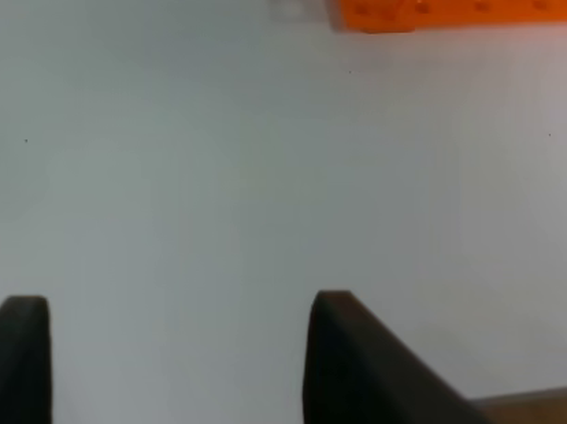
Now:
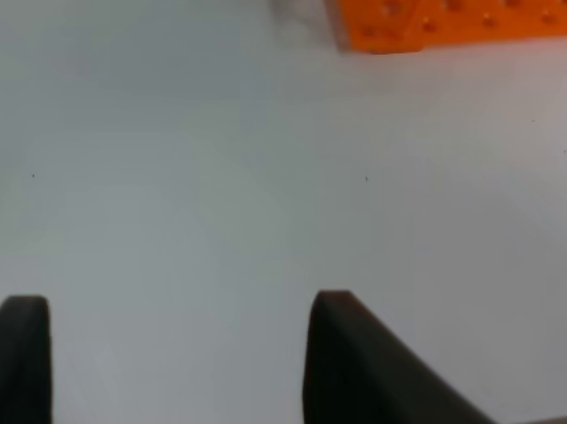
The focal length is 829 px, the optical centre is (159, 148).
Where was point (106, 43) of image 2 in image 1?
[102, 13]
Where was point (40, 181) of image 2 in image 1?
[33, 147]
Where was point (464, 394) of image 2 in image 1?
on the gripper
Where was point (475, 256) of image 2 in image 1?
[458, 234]
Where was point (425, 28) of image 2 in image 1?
[418, 8]
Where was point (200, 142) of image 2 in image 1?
[192, 115]
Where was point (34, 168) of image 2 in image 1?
[28, 135]
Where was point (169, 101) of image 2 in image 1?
[163, 73]
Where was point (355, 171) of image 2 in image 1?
[344, 148]
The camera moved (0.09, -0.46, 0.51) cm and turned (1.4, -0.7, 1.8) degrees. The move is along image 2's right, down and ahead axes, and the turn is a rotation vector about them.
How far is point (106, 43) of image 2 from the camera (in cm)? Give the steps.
Match in image 1: (102, 13)
Lens distortion: small
With the camera's turn undone = (102, 13) rotated by (-1.4, 0.7, -1.8) degrees = (108, 35)
Shift in y = 35 - 43 = -8 px, too small to triangulate
Estimated depth ~ 48.3 cm
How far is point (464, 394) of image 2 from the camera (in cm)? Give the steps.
Match in image 1: it moves with the camera, so can't triangulate
Estimated depth ~ 11.2 cm
